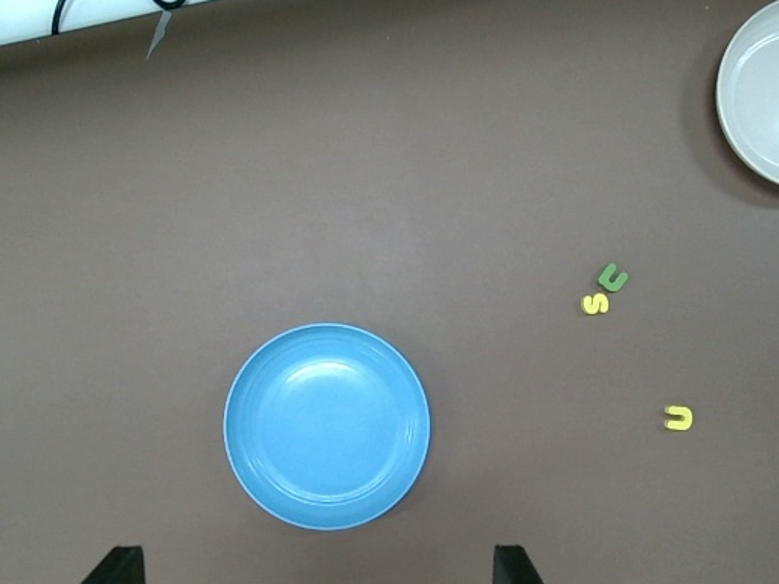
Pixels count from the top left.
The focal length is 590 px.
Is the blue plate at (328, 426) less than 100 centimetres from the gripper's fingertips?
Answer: yep
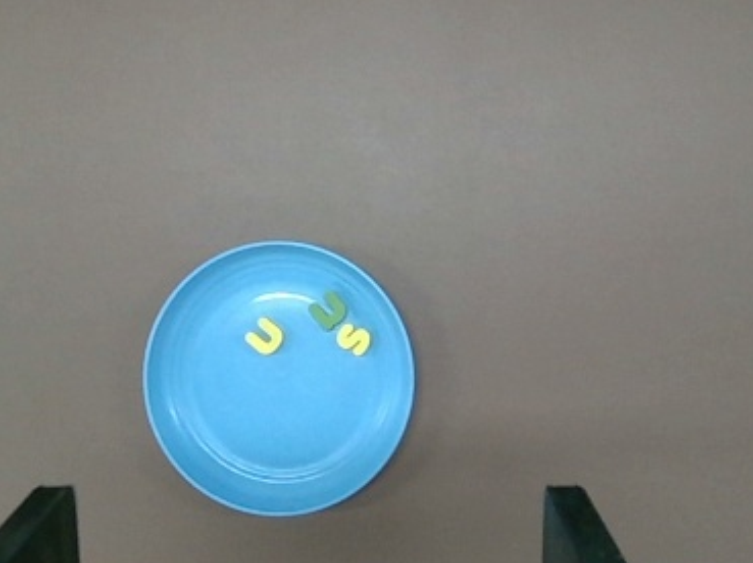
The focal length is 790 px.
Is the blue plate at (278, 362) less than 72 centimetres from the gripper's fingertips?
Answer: yep
